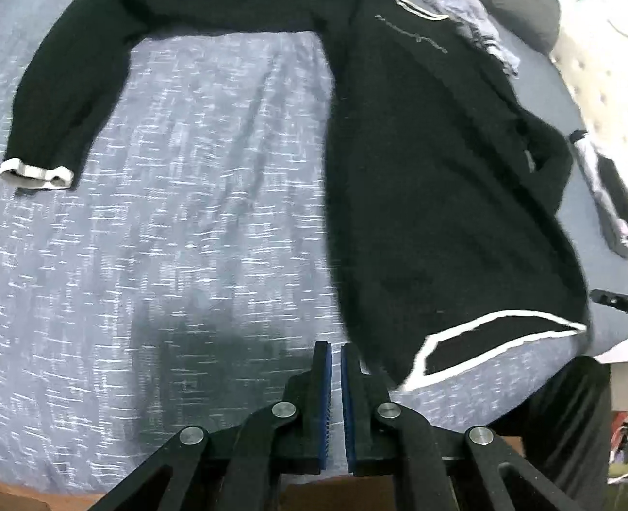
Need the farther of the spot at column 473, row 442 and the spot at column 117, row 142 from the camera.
the spot at column 117, row 142
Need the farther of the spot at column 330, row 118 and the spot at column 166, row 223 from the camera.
the spot at column 330, row 118
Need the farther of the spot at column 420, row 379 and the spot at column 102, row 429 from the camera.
the spot at column 420, row 379
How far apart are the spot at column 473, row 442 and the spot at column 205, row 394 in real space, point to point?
5.5 inches
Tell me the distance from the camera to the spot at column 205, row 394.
5.8 inches
